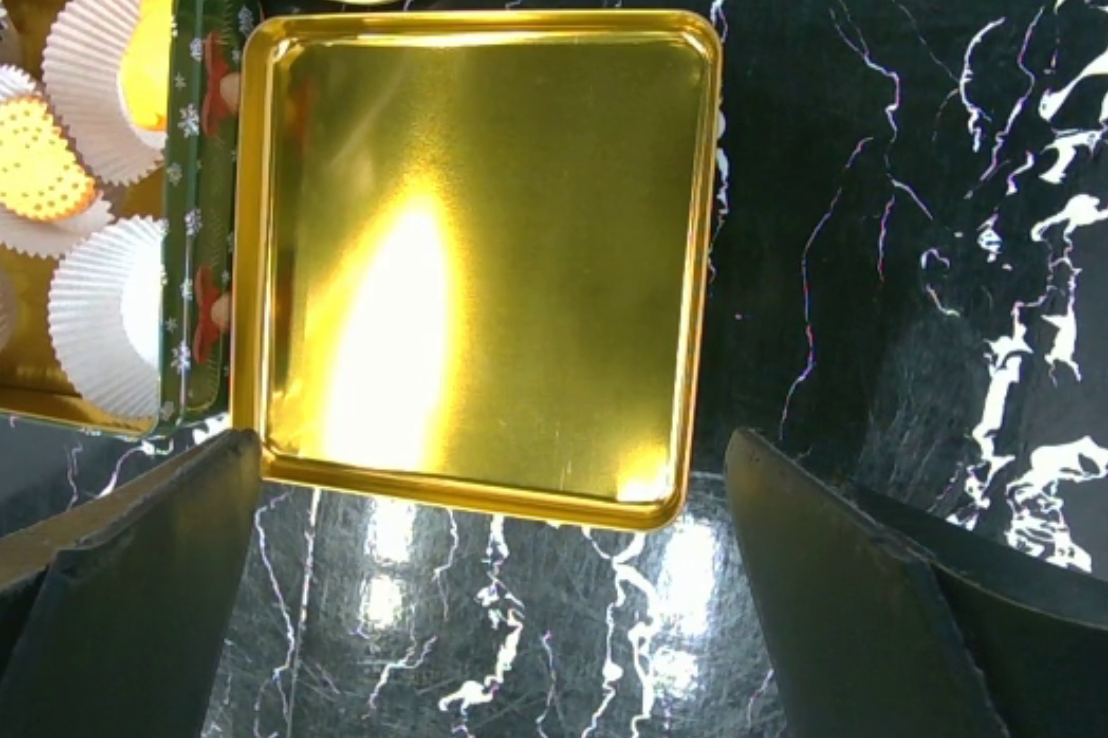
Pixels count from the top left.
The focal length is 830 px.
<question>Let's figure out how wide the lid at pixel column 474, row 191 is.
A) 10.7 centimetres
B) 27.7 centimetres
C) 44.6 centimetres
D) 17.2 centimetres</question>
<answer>D</answer>
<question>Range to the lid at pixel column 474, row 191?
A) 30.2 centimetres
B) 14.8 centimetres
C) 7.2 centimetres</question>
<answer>A</answer>
